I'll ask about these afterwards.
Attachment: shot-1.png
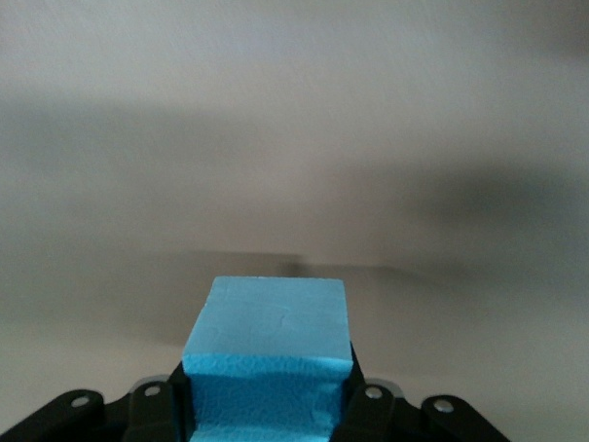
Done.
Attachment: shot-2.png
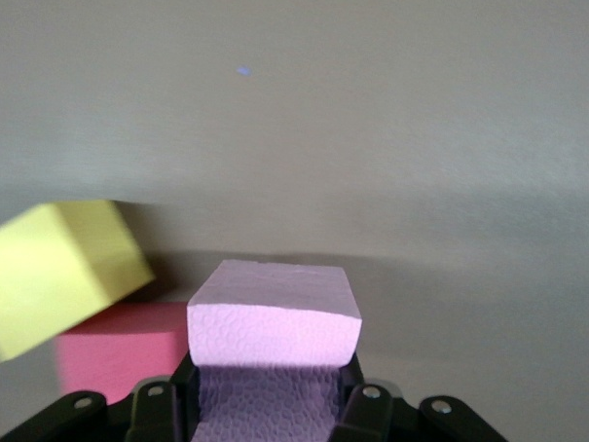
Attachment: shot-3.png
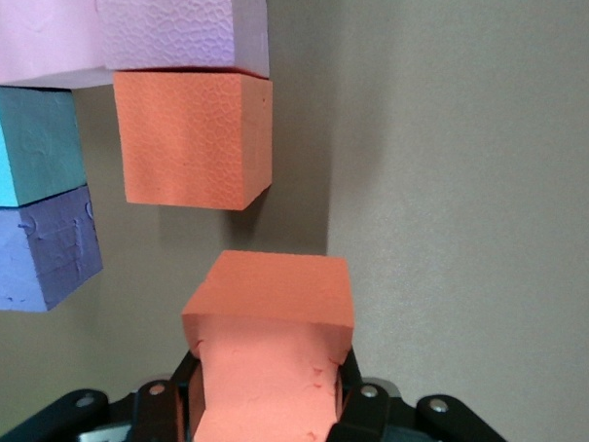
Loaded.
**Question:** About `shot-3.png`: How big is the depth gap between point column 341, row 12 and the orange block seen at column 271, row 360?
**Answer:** I'd say 70 millimetres.

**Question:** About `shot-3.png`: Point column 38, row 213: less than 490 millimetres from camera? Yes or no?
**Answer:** Yes

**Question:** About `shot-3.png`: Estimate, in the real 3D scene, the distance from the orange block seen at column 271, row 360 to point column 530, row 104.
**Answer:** 186 millimetres

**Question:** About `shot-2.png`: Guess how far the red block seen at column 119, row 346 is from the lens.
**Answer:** Roughly 191 millimetres.

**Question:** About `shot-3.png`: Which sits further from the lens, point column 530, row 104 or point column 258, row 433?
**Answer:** Point column 530, row 104.

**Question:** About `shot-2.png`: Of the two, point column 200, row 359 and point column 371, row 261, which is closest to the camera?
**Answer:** Looks like point column 200, row 359.

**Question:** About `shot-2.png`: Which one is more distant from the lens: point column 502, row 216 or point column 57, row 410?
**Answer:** Point column 502, row 216 is further away.

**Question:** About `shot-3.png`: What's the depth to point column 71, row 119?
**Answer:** 233 millimetres, roughly.

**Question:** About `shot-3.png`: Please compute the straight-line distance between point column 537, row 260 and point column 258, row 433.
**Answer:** It comes to 187 millimetres.

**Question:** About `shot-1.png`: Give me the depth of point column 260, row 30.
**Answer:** About 179 millimetres from the camera.

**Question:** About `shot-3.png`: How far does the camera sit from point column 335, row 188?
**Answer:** Roughly 227 millimetres from the viewpoint.

